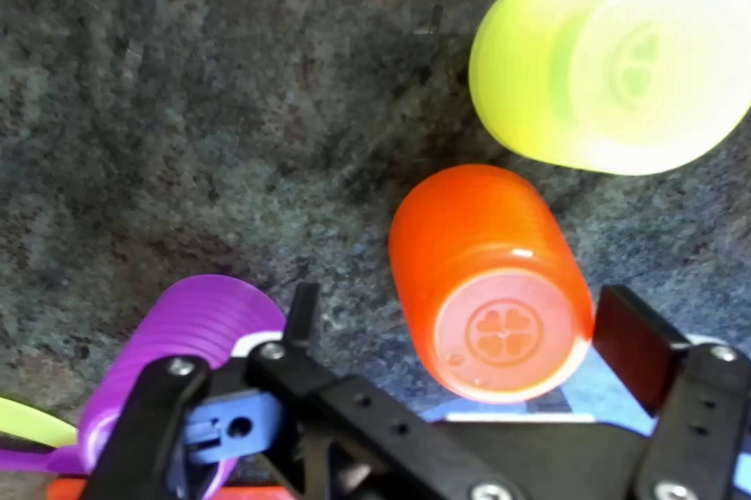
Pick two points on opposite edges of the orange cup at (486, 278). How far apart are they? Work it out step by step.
True span ≈ 9.6 cm
Edge pixels: (448, 169), (529, 397)
Apparent span = √((529 - 448)² + (397 - 169)²) = 242 px
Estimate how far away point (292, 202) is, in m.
0.237
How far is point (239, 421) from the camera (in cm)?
11.5
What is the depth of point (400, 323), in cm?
25.5
